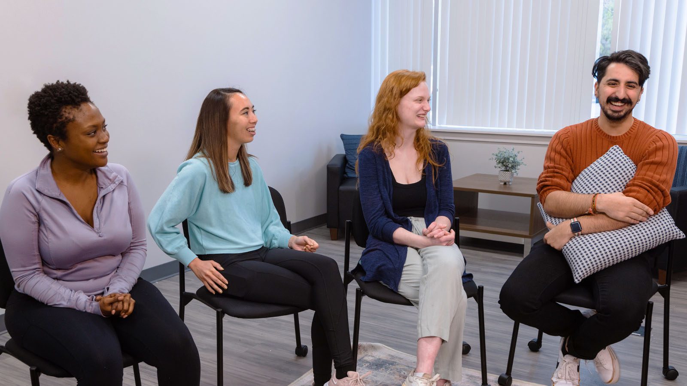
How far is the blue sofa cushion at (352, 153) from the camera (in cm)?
502.7
